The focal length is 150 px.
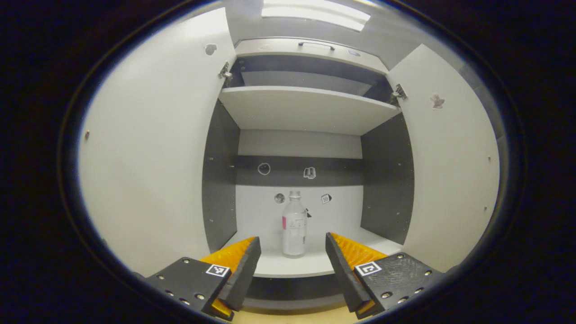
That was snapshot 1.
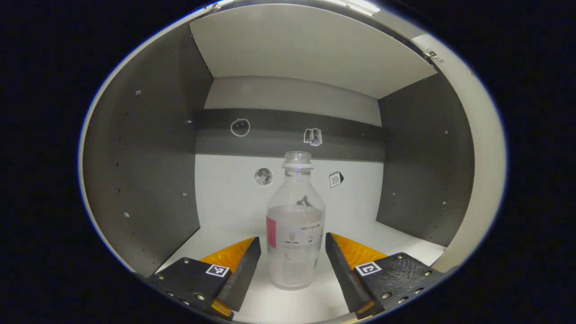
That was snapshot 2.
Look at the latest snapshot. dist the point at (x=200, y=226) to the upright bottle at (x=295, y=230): 29.8 cm.
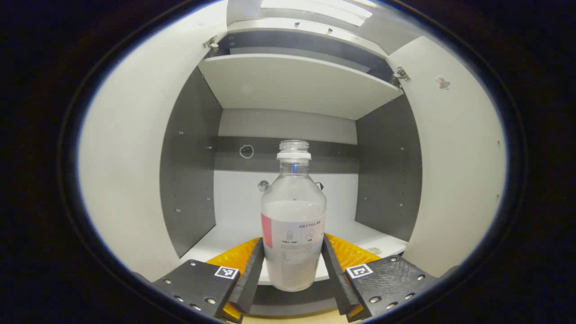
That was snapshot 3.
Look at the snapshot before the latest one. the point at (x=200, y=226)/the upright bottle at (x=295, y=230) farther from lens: The point at (x=200, y=226).
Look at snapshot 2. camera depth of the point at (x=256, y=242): 14.2 cm.
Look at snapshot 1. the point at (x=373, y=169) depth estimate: 48.7 cm.
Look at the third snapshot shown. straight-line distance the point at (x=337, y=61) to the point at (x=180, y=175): 58.4 cm.
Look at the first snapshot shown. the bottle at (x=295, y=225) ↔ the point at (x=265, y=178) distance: 25.1 cm.
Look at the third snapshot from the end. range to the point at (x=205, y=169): 27.0 cm.
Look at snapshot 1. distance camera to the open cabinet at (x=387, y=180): 39.6 cm.
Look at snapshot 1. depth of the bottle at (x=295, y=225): 31.5 cm.
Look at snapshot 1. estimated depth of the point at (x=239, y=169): 51.2 cm.
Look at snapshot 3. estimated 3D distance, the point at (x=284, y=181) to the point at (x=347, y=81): 34.1 cm.
